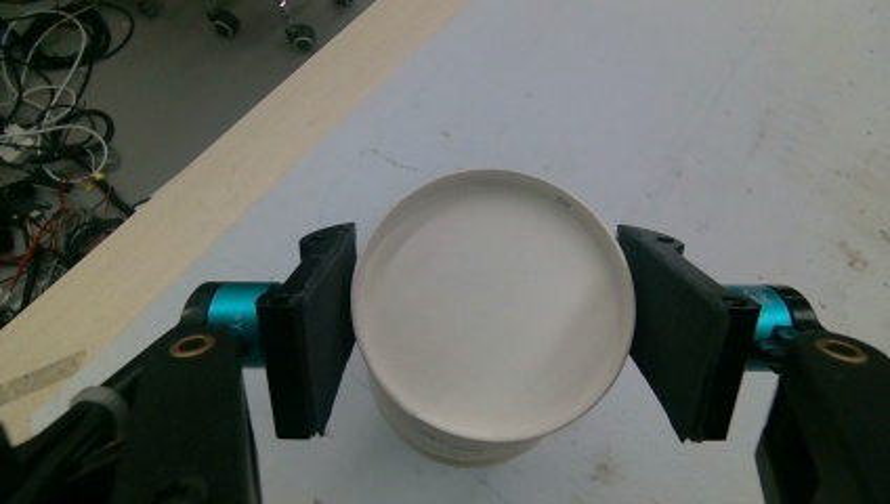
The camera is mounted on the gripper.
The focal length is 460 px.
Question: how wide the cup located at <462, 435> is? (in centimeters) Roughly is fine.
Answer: 5 cm

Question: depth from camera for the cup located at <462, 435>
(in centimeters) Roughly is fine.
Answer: 7 cm

